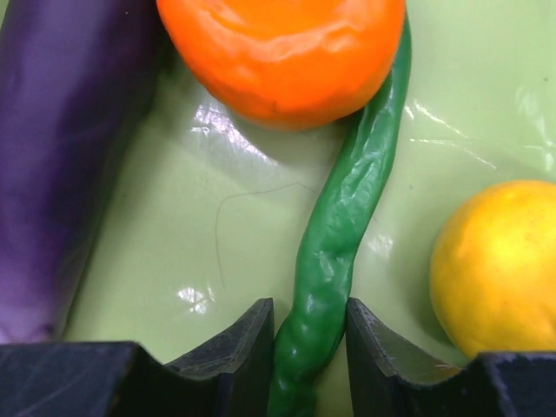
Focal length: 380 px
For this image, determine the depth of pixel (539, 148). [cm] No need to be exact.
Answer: Roughly 15 centimetres
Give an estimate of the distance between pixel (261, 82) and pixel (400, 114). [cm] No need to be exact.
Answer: Roughly 6 centimetres
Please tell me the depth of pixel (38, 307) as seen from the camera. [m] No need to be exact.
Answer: Roughly 0.14 metres
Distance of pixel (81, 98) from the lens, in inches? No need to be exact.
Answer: Roughly 5 inches
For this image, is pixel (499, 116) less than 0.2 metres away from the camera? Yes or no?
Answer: Yes
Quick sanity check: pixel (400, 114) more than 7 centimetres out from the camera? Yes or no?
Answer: Yes
